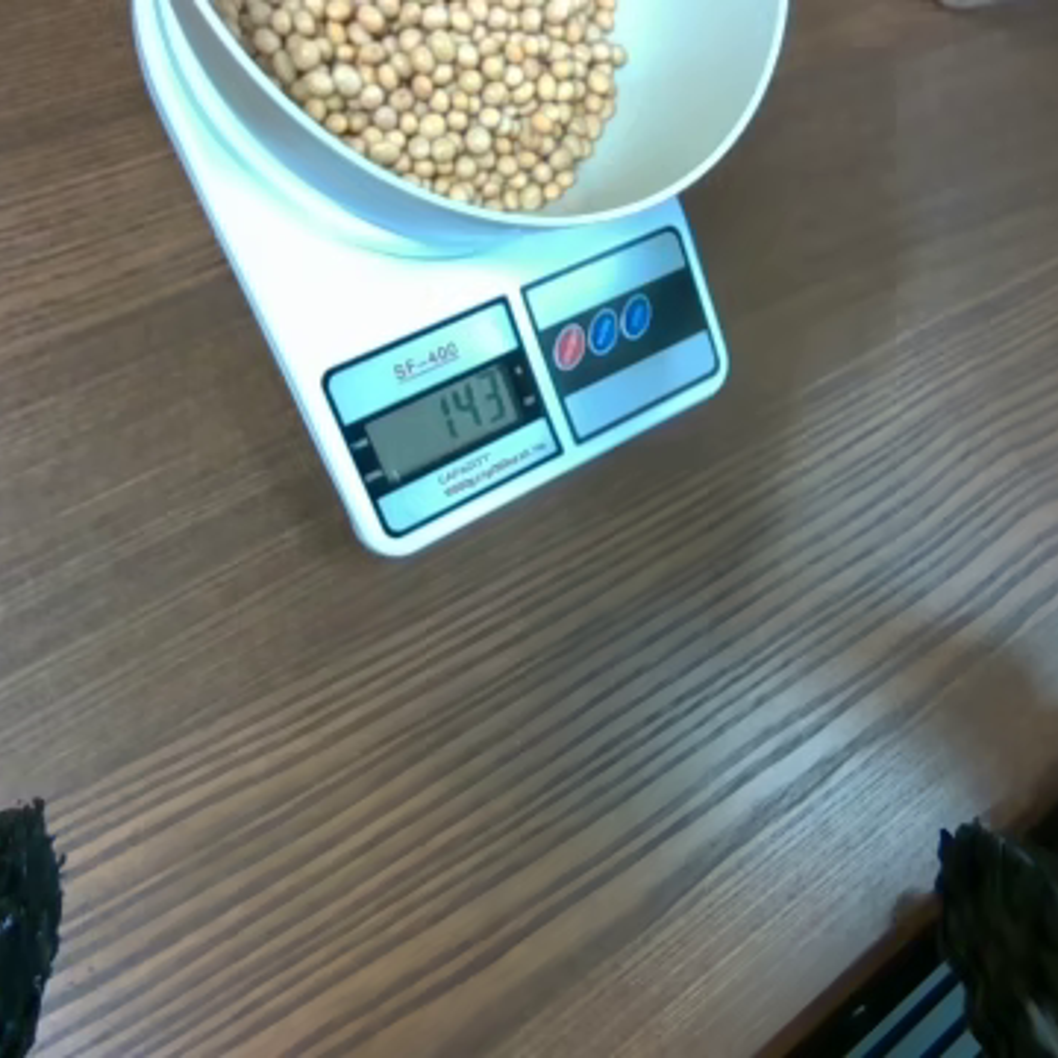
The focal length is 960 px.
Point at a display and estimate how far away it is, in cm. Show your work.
Location: (465, 412)
Opposite edges: (381, 454), (510, 389)
Size in the image = √((510 - 381)² + (454 - 389)²) = 144 px
Physical size ≈ 4.7 cm
Depth = focal length · physical size / size in the image = 960 · 4.7 / 144 = 31.3 cm
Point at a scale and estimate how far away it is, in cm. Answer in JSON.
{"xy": [483, 357], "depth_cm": 30.1}
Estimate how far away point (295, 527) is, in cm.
29.6
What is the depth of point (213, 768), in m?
0.28
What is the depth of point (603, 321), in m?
0.32
